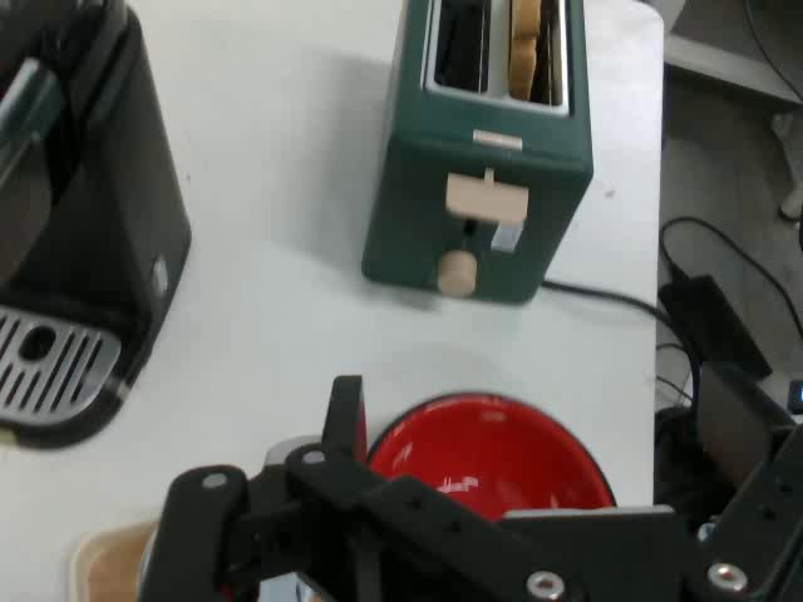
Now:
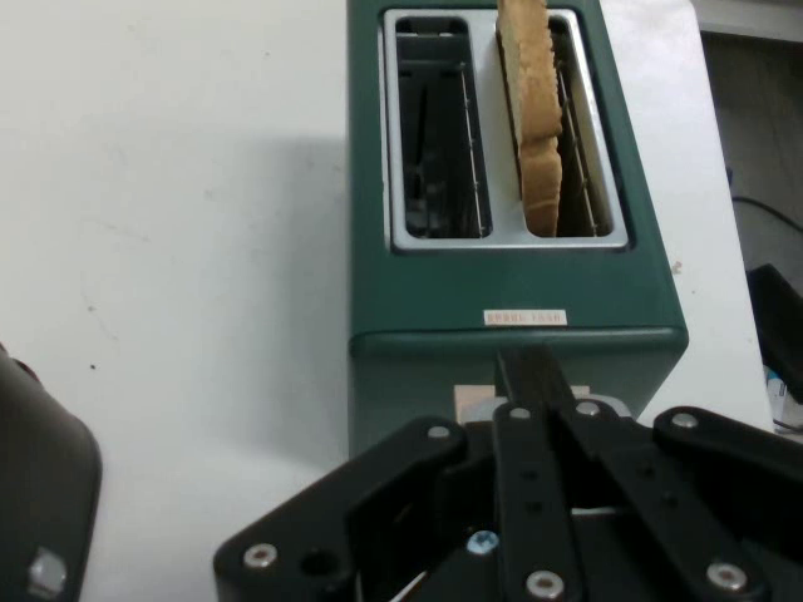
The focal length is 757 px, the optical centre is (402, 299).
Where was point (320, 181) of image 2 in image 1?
[364, 88]
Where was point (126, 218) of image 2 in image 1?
[220, 86]
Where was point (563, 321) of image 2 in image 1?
[520, 145]
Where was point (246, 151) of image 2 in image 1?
[313, 58]
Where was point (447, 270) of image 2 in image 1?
[455, 106]
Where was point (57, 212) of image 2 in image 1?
[170, 72]
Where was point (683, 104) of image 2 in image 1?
[639, 88]
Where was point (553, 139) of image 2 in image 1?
[534, 40]
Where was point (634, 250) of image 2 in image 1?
[571, 117]
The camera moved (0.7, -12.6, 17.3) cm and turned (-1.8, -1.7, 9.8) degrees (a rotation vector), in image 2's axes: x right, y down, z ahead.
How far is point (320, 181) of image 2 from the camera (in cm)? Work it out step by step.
Match in image 1: (364, 88)
Lens distortion: small
Without the rotation = (364, 88) rotated by (1.8, 1.7, -9.8) degrees = (348, 70)
Disparity in y = 70 - 181 = -111 px
Pixels from centre = 70 - 299 = -229 px
Depth = (focal length * move down - pixels from centre * move ahead) / disparity = (757 * (-12.6) - (-229) * 17.3) / (-111) = (-9538.2 - (-3961.7)) / (-111) = -5576.5 / (-111) = 50.2 cm
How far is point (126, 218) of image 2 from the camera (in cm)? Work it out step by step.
Match in image 1: (220, 86)
Lens distortion: small
Without the rotation = (220, 86) rotated by (1.8, 1.7, -9.8) degrees = (206, 94)
Disparity in y = 94 - 218 = -124 px
Pixels from centre = 94 - 299 = -205 px
Depth = (focal length * move down - pixels from centre * move ahead) / disparity = (757 * (-12.6) - (-205) * 17.3) / (-124) = (-9538.2 - (-3546.5)) / (-124) = -5991.7 / (-124) = 48.3 cm
